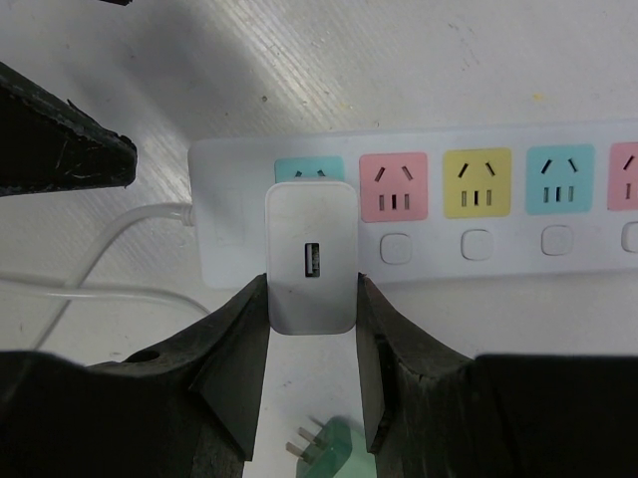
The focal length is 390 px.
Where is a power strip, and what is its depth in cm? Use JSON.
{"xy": [439, 254], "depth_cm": 20.2}
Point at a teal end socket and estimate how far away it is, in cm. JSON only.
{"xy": [309, 164], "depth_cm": 19.4}
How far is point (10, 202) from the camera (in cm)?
22.6
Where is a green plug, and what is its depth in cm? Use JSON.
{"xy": [325, 450], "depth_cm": 22.9}
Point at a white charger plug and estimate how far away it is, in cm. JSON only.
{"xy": [309, 234], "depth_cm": 13.4}
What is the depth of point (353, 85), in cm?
21.6
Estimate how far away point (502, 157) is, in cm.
19.4
